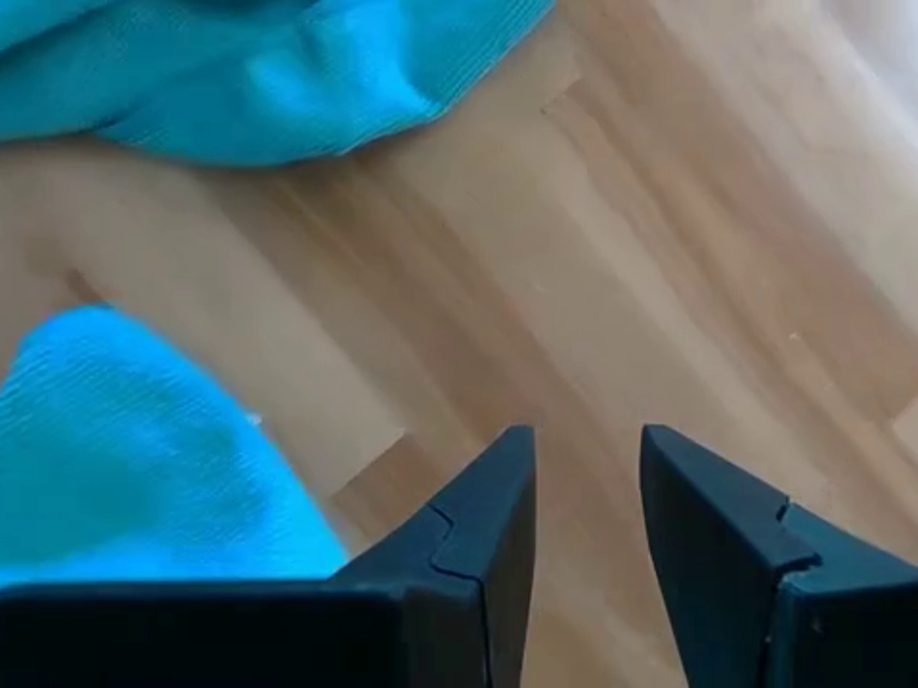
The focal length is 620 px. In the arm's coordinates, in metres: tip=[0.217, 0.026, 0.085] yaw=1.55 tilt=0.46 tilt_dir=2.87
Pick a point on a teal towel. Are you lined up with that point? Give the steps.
Teal towel: pixel (226, 83)
Where the gripper would land: (535, 426)
Error right in the picture ≈ -0.094 m
Error up in the picture ≈ 0.101 m
Picture right, in the arm's axes = (cos(yaw), sin(yaw)) = (cos(1.55), sin(1.55)) = (0.021, 1.000)
Picture up, in the arm's axes = (-sin(yaw), cos(yaw)) = (-1.000, 0.021)
Move = error right × picture right + error up × picture up = -0.094 × (0.021, 1.000) + 0.101 × (-1.000, 0.021) = (-0.103, -0.092) m
Target = tip + move = (0.217, 0.026) + (-0.103, -0.092) = (0.114, -0.066) m
Length of the move = √((-0.103)² + (-0.092)²) = 0.138 m
Lined up (within 0.02 m)? 0.138 ≥ 0.02, so no
